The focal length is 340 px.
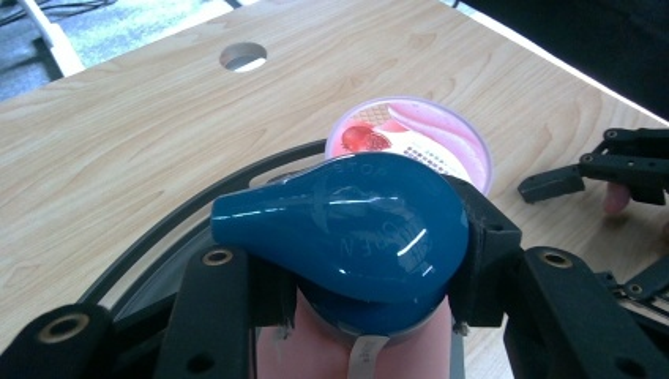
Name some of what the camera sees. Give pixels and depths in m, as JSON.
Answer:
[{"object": "blue-capped bottle", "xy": [347, 226], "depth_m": 0.074}, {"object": "tub", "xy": [411, 146], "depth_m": 0.202}]

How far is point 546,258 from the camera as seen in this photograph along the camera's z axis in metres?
0.072

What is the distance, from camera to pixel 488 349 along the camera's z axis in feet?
0.683

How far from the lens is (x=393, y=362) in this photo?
89mm

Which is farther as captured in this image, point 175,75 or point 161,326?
point 175,75

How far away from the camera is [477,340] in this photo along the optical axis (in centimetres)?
21.1

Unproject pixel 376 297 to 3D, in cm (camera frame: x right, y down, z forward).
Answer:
(0.9, 2.3, 7.2)

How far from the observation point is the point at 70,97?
1.069ft

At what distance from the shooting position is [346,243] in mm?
73

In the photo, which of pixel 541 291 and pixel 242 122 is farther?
pixel 242 122

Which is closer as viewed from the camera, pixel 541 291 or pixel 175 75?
pixel 541 291

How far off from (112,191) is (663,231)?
0.422 m

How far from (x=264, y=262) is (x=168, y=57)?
1.168 ft

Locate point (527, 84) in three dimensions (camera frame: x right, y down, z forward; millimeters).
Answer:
(196, -107, 345)

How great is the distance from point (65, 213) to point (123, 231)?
0.051m

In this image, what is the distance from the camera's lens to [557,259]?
2.83 inches

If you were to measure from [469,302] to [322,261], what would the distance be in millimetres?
37

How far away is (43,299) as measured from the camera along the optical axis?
8.71 inches
